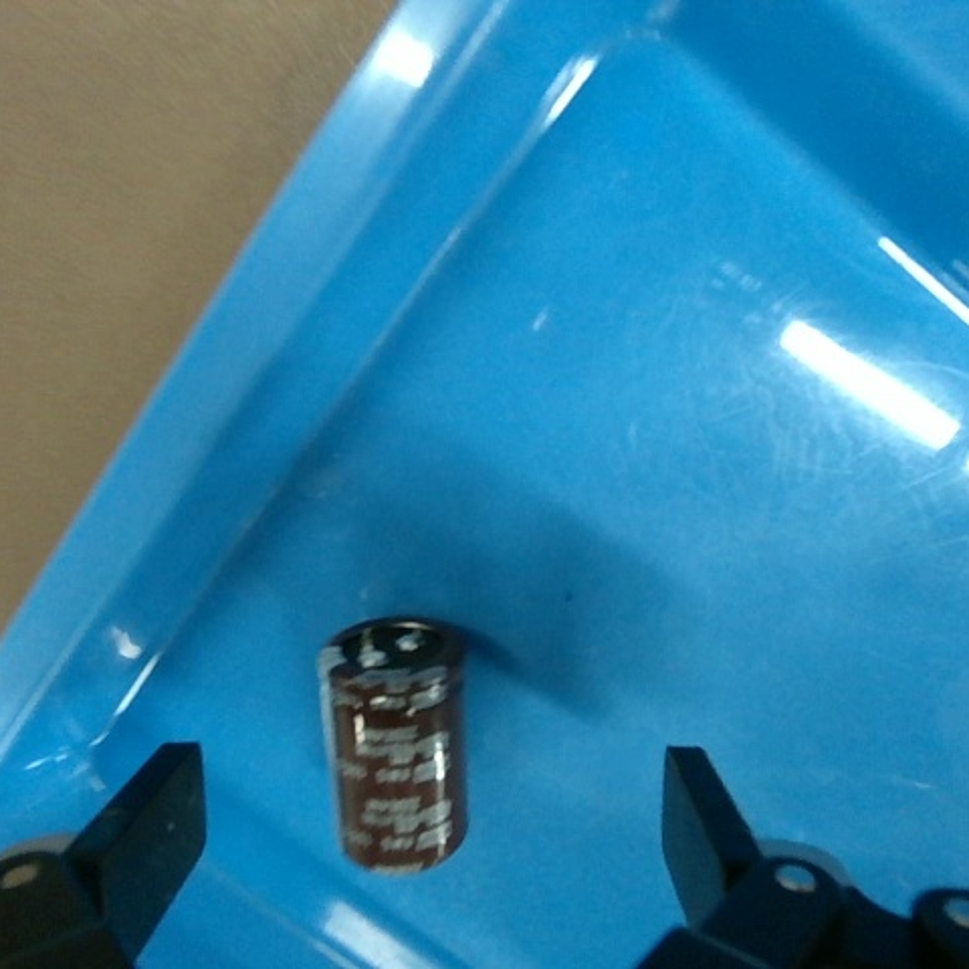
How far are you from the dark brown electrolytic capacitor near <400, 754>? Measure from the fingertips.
2.0 cm
